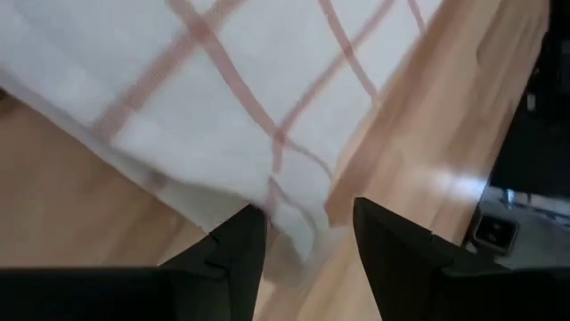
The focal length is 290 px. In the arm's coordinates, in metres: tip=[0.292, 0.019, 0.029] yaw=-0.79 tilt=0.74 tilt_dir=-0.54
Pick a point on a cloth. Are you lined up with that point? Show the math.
Cloth: at (270, 78)
Spot straight below the gripper: (251, 191)
Error right in the picture ≈ 0.010 m
Error up in the picture ≈ 0.053 m
Picture right, in the arm's axes = (cos(yaw), sin(yaw)) = (cos(-0.79), sin(-0.79)) = (0.704, -0.710)
Picture up, in the arm's axes = (-sin(yaw), cos(yaw)) = (0.710, 0.704)
Move = error right · picture right + error up · picture up = 0.010 · (0.704, -0.710) + 0.053 · (0.710, 0.704) = (0.045, 0.030) m
New position = tip + move = (0.292, 0.019) + (0.045, 0.030) = (0.337, 0.049) m
Distance to move = √(0.045² + 0.030²) = 0.054 m
Lined up (within 0.02 m)? 0.054 ≥ 0.02, so no
